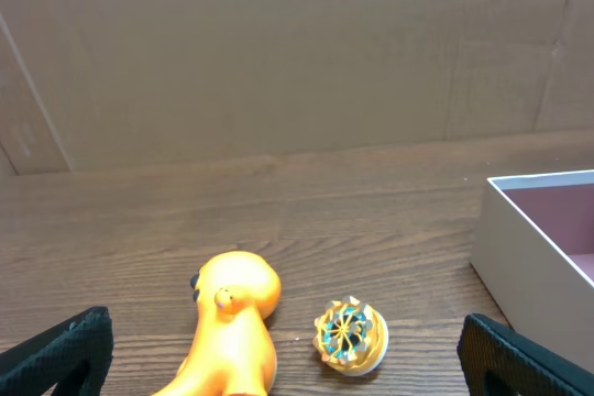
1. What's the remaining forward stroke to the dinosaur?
7 centimetres
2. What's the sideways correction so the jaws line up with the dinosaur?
3 centimetres left
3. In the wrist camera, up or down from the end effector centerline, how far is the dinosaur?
10 centimetres down
